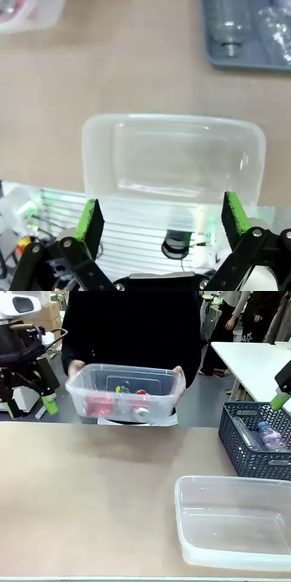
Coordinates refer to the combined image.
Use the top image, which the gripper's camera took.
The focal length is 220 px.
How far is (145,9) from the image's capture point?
1.376 feet

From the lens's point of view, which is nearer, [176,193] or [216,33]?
[216,33]

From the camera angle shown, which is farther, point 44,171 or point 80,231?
point 44,171

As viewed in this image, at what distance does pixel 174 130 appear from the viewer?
455 mm

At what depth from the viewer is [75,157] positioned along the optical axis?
0.532m

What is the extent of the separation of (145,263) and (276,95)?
0.684 meters

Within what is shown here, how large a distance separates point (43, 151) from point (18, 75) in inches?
9.32

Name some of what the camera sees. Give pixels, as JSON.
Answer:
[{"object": "empty basket", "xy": [161, 218]}, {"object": "clear basket", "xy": [172, 121]}, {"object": "grey basket", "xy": [263, 60]}]

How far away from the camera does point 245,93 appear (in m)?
0.403

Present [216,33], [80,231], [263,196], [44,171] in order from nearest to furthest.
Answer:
1. [80,231]
2. [216,33]
3. [263,196]
4. [44,171]

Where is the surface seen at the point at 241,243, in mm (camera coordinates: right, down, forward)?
(43, 44, 85)

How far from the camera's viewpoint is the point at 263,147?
1.062ft

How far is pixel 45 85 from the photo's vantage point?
51.7 cm

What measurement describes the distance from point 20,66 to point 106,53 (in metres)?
0.280

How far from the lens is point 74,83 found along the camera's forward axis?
1.621 feet

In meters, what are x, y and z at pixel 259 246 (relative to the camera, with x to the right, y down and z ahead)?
(0.050, 0.045, 0.081)

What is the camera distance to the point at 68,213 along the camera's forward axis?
2.502 feet

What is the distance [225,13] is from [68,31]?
0.369m
